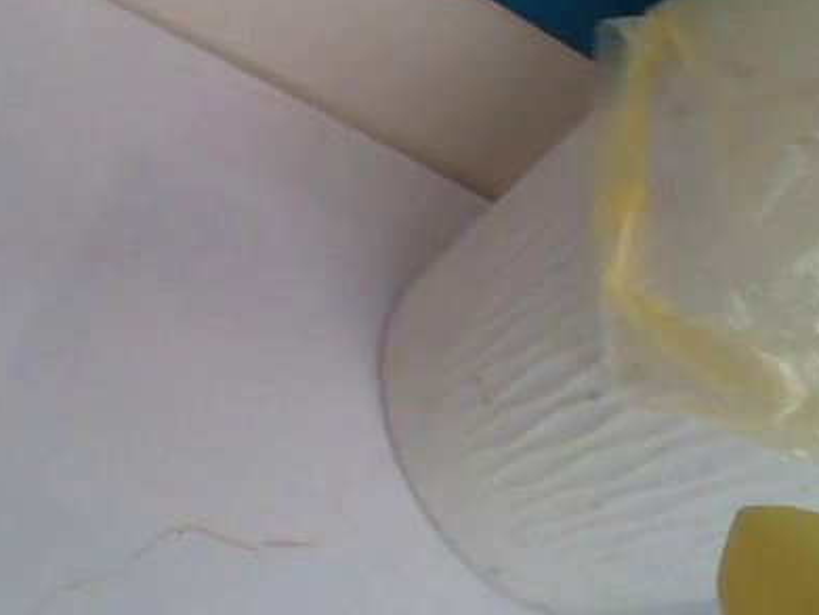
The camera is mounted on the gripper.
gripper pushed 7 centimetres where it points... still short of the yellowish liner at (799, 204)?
Yep
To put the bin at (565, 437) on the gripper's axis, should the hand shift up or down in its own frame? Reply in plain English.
For pointing at the bin at (565, 437), the required vertical shift in the gripper frame is down.
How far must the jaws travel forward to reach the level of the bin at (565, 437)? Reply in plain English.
Still 20.1 centimetres.
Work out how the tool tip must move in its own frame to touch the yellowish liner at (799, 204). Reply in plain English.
Move the gripper 14.6 centimetres to the right, 2.2 centimetres down and 15.4 centimetres forward.
